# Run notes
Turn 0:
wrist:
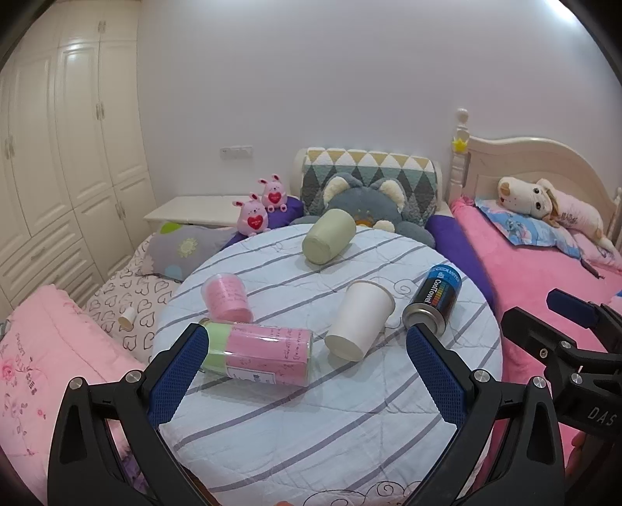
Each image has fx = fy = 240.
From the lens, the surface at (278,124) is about 1.23 m away.
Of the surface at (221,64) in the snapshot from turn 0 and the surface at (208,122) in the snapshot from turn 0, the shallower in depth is the surface at (221,64) in the snapshot from turn 0.
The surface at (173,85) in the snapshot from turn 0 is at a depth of 1.19 m.
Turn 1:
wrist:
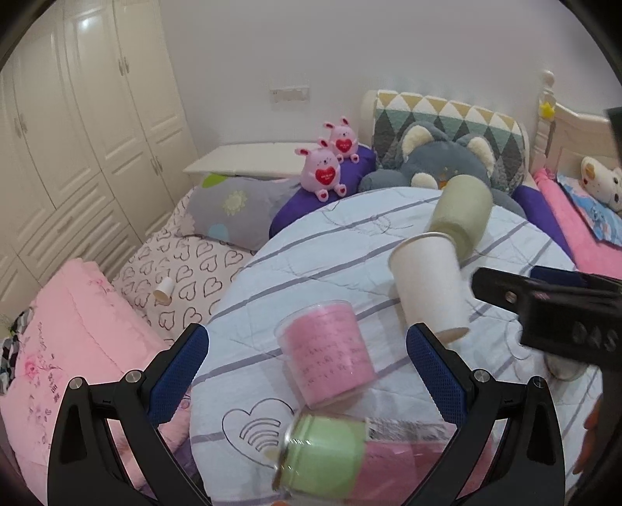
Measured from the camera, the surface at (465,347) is 0.18 m away.
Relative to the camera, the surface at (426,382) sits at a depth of 0.08 m.
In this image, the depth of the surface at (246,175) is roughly 1.13 m.
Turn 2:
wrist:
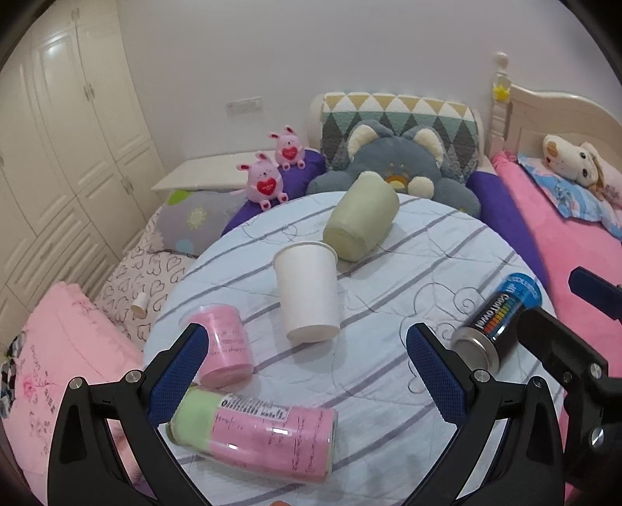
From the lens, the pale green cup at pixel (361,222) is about 0.28 m away.
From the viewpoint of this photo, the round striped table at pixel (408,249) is 0.31 m away.
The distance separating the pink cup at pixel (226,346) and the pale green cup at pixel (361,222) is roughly 0.20 m.
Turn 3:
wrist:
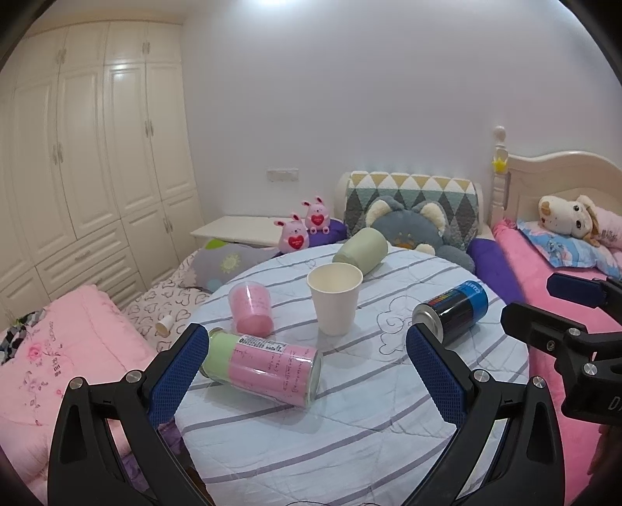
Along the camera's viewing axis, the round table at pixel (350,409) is 0.22 m out.
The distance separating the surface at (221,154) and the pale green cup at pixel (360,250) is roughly 1.66 m.
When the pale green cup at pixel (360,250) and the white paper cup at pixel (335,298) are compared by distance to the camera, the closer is the white paper cup.
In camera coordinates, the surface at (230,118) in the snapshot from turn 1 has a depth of 1.36 m.
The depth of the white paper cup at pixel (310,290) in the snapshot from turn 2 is 0.22 m.
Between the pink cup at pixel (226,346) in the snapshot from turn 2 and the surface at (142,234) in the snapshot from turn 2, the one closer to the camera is the pink cup at pixel (226,346) in the snapshot from turn 2.
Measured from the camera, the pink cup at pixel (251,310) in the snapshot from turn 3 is 0.32 m away.
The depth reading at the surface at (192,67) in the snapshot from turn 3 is 1.41 m.
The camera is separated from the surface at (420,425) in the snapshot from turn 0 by 0.19 m.
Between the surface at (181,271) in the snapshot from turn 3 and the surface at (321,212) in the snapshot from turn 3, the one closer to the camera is the surface at (321,212) in the snapshot from turn 3.
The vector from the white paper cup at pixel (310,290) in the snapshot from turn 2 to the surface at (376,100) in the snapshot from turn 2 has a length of 0.95 m.
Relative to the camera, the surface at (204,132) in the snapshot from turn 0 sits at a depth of 1.36 m.
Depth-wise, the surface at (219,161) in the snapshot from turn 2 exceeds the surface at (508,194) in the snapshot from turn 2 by 0.76 m.
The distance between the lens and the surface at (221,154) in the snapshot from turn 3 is 1.68 m.
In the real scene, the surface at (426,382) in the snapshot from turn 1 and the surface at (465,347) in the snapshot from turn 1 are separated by 0.15 m, point to point.
